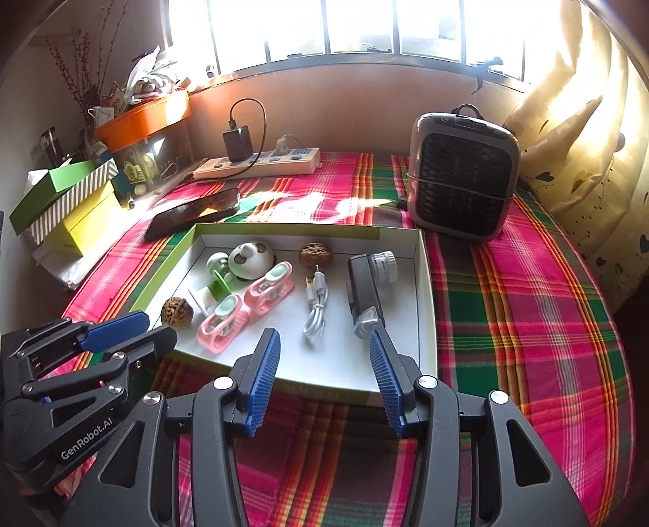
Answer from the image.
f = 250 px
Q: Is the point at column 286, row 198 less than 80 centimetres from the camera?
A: Yes.
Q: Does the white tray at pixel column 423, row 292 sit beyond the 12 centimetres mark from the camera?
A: Yes.
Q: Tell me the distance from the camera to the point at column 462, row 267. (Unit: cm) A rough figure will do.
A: 22
